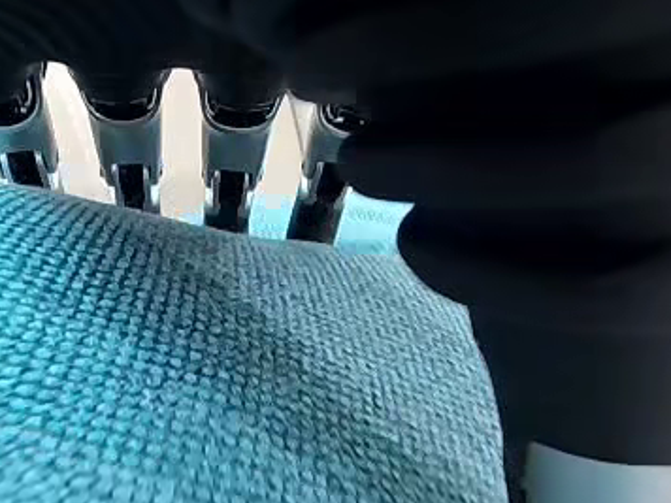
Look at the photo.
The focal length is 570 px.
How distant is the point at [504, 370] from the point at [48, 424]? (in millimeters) 63 mm.
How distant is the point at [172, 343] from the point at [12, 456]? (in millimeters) 31 mm.
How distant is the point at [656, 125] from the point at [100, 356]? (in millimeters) 76 mm.
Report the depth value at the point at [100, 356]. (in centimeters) 8.6 cm.
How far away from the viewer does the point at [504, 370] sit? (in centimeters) 7.3 cm.
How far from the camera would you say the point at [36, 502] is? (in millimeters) 66 mm.
